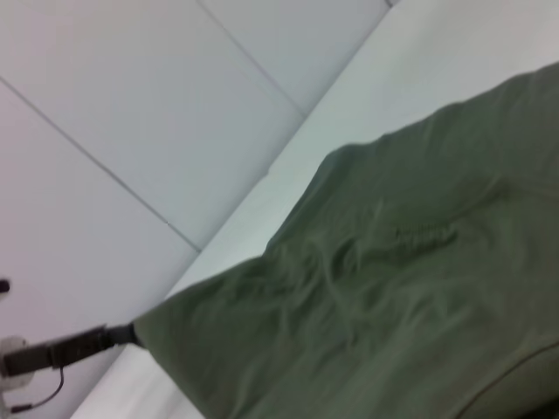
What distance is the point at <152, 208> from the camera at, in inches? Approximately 39.2 inches.
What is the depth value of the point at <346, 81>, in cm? Approximately 110.2 centimetres.
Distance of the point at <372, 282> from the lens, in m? Approximately 0.435 metres.
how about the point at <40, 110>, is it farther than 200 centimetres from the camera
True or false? False.
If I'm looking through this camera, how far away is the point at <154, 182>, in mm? Approximately 1003 millimetres.
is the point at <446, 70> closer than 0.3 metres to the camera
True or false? False.
